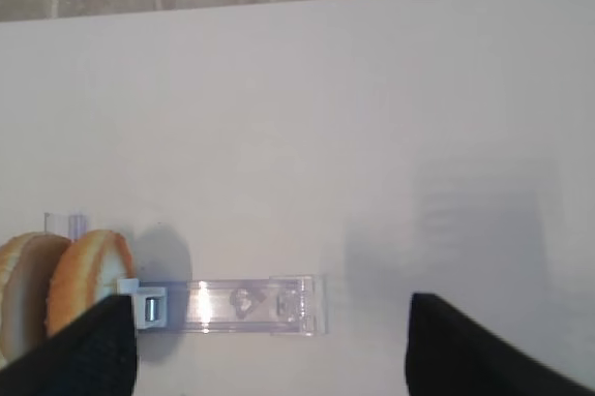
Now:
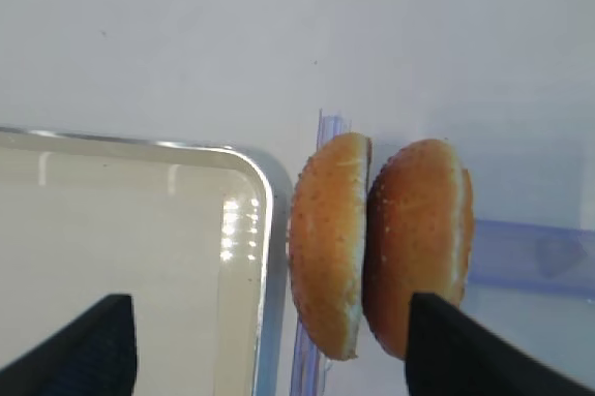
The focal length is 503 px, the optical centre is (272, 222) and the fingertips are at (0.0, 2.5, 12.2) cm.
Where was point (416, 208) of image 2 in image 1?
[58, 283]
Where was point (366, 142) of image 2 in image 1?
[29, 239]
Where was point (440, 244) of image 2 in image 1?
[66, 306]
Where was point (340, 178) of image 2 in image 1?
out of view
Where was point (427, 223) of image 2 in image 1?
[59, 293]
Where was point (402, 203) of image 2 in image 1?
[53, 280]
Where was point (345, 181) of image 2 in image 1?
out of view
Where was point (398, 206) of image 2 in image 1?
[52, 282]
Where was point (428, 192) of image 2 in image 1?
[65, 271]
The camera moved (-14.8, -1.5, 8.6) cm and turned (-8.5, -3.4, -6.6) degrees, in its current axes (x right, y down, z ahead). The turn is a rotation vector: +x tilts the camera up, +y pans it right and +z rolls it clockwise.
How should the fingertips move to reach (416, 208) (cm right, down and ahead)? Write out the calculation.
Match in image 1: (58, 283)
Lens distortion: small
Corrected for the turn = (58, 283) rotated by (8.5, 3.4, 6.6) degrees = (92, 185)
Parallax in x = 92 - 416 = -324 px
Pixels from centre = 92 - 272 = -180 px
Depth = (focal length * move right - pixels from centre * move ahead) / parallax = (503 * (-14.8) - (-180) * 8.6) / (-324) = (-7444.4 - (-1548)) / (-324) = -5896.4 / (-324) = 18.2 cm
Right of the camera = (x - centre x) * depth / focal length = (416 - 272) * 18.2 / 503 = 5.2 cm
Down from the camera = (y - centre y) * depth / focal length = (208 - 222) * 18.2 / 503 = -0.5 cm
From the fingertips = (right, down, depth) - fingertips = (5.2, -0.5, 18.2) - (0.0, 2.5, 12.2) = (5.2, -3.0, 6.0) cm
Would the fingertips close on that exact spot? no
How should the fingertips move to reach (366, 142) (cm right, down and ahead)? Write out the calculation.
Match in image 1: (29, 239)
Lens distortion: small
Corrected for the turn = (29, 239) rotated by (8.5, 3.4, 6.6) degrees = (67, 139)
Parallax in x = 67 - 366 = -299 px
Pixels from centre = 67 - 272 = -205 px
Depth = (focal length * move right - pixels from centre * move ahead) / parallax = (503 * (-14.8) - (-205) * 8.6) / (-299) = (-7444.4 - (-1763)) / (-299) = -5681.4 / (-299) = 19.0 cm
Right of the camera = (x - centre x) * depth / focal length = (366 - 272) * 19.0 / 503 = 3.6 cm
Down from the camera = (y - centre y) * depth / focal length = (142 - 222) * 19.0 / 503 = -3.0 cm
From the fingertips = (right, down, depth) - fingertips = (3.6, -3.0, 19.0) - (0.0, 2.5, 12.2) = (3.6, -5.5, 6.8) cm
Would the fingertips close on that exact spot? no
